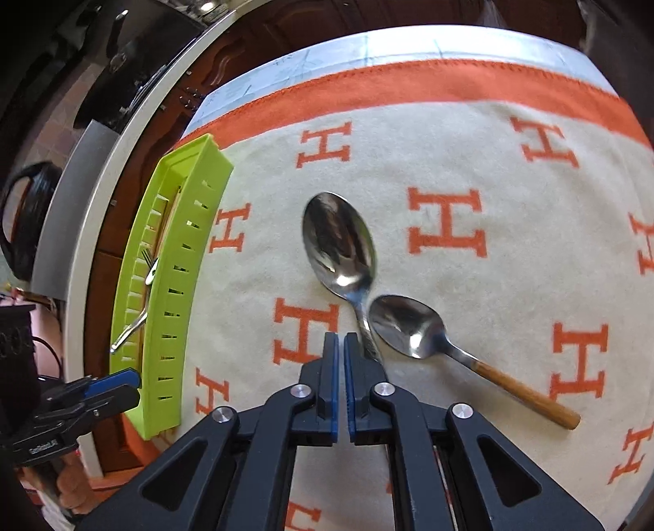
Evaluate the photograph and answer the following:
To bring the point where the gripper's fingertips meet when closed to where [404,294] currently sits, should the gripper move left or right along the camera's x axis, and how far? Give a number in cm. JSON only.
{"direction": "right", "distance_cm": 3.6}

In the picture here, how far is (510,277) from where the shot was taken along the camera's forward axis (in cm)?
11.6

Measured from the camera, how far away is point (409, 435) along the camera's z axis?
60 millimetres

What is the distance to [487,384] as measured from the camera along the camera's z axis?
4.31 inches

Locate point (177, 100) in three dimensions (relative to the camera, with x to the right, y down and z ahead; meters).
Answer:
(-0.378, -0.423, 0.379)

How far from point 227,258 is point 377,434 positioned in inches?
7.14

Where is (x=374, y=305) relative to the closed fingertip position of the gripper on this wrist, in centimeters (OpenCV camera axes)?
(1.9, -2.3, 0.7)

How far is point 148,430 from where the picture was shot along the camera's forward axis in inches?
5.90

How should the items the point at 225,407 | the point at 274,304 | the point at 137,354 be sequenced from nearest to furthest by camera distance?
the point at 225,407 → the point at 274,304 → the point at 137,354

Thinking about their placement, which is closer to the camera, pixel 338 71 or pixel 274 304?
pixel 274 304

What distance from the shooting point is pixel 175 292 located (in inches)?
7.45

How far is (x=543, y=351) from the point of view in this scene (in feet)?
0.33

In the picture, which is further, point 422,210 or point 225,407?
point 422,210

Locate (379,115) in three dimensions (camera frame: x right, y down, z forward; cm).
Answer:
(3.3, -13.5, 17.1)

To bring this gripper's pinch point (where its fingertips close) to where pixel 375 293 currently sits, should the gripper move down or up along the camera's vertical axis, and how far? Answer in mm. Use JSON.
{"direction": "up", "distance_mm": 29}

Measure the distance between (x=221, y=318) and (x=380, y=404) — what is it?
0.16 metres

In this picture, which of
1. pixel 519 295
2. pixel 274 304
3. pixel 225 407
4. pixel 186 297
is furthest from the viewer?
pixel 186 297

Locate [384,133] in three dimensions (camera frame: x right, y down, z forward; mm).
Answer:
(35, -112, 165)

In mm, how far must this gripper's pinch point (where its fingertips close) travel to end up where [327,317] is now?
29

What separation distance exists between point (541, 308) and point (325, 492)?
18.0 centimetres

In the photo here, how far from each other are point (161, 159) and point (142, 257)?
0.13 meters

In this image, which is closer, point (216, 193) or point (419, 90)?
point (419, 90)

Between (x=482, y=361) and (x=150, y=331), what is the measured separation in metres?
0.24

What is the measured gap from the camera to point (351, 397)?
81mm

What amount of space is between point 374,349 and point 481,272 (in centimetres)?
7.4

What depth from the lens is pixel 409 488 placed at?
0.04 metres

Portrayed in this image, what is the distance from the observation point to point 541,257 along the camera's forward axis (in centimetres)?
10.9
